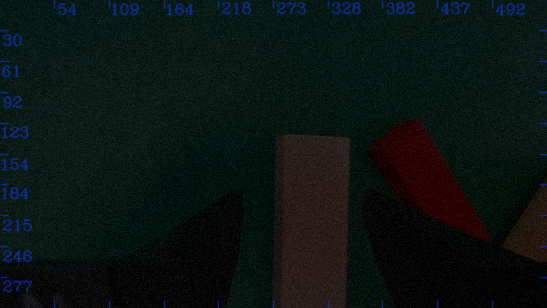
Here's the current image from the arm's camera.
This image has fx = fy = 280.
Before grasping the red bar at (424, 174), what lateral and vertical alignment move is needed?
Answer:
2 inches to the right, 0 inches up
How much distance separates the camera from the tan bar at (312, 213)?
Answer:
4 inches
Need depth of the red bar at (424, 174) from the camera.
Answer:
5 inches
